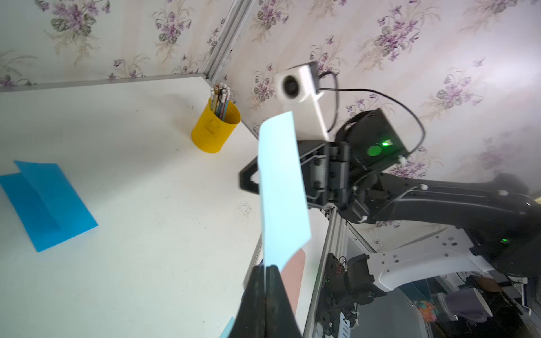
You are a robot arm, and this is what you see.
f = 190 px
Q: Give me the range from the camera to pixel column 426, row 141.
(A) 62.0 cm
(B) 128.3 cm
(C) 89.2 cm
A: A
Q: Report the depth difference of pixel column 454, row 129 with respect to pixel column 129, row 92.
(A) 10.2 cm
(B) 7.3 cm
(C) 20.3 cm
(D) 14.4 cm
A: A
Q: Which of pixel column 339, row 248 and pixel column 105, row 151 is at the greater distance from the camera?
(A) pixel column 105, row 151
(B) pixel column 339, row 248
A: B
